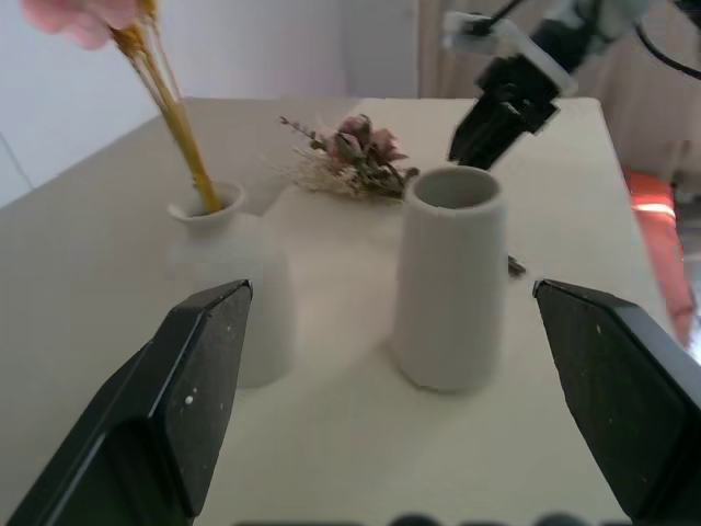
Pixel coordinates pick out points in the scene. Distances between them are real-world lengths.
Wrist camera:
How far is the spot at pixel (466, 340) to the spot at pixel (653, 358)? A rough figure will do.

21 centimetres

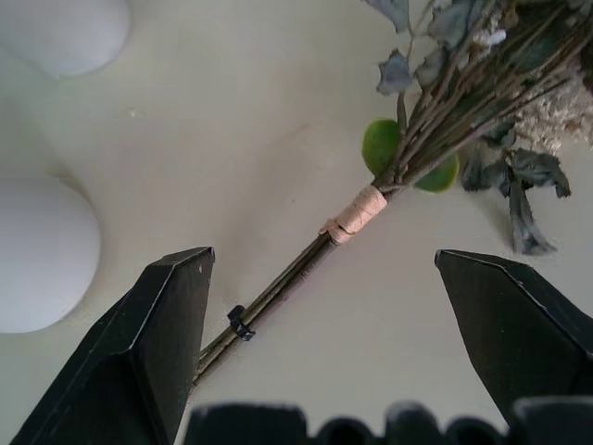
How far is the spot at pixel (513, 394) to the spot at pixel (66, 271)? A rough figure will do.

18 centimetres

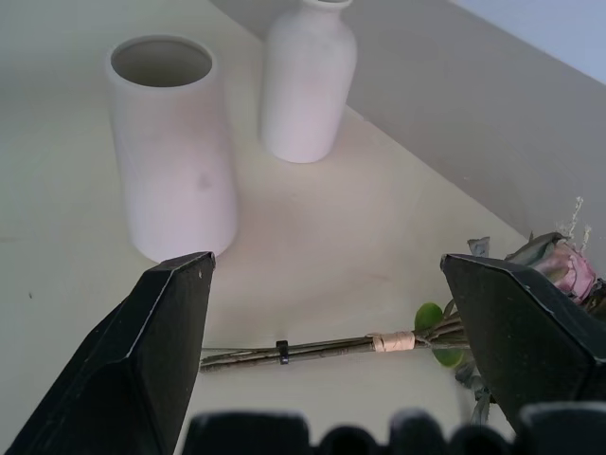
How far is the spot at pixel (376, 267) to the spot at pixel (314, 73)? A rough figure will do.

16 centimetres

